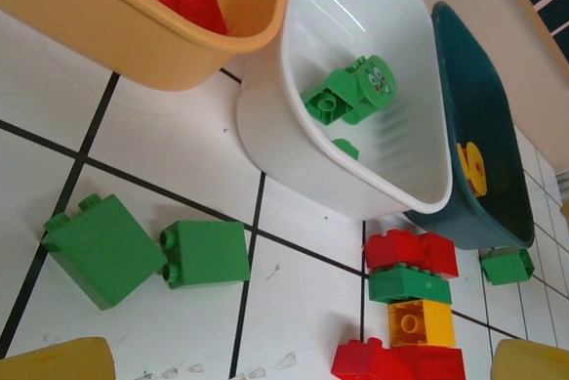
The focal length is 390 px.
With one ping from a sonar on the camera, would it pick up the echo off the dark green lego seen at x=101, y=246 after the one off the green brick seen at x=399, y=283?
no
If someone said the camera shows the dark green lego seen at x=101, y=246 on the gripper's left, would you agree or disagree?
agree
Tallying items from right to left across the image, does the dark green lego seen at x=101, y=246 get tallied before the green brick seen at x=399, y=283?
no
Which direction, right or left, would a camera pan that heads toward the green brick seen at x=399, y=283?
right
